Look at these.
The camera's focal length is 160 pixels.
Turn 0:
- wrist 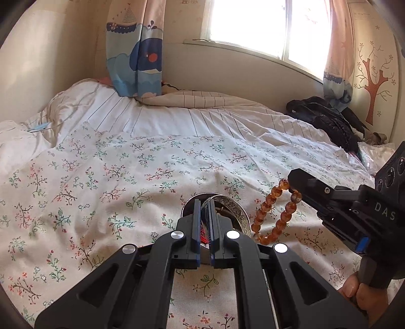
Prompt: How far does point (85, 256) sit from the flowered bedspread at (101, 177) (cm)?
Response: Approximately 18.8 centimeters.

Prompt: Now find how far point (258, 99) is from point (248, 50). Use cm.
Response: It's about 37.5 centimeters.

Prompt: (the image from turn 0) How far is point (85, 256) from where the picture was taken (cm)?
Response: That's 14.6 centimeters.

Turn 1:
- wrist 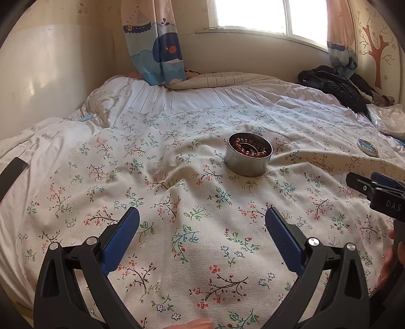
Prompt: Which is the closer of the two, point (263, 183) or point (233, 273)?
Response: Point (233, 273) is nearer the lens.

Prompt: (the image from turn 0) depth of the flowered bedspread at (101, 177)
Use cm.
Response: About 29.3 centimeters.

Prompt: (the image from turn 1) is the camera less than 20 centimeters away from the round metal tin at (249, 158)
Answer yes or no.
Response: no

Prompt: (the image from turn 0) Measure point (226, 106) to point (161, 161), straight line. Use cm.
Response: Close to 57.0 centimeters.

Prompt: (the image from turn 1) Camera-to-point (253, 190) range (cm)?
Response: Looks like 26.9 centimeters.

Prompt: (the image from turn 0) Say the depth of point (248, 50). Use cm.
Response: Its depth is about 82.7 centimeters.

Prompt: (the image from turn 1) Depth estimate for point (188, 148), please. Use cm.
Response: 36.0 centimeters from the camera.

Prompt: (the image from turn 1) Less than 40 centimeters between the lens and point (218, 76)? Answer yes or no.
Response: no

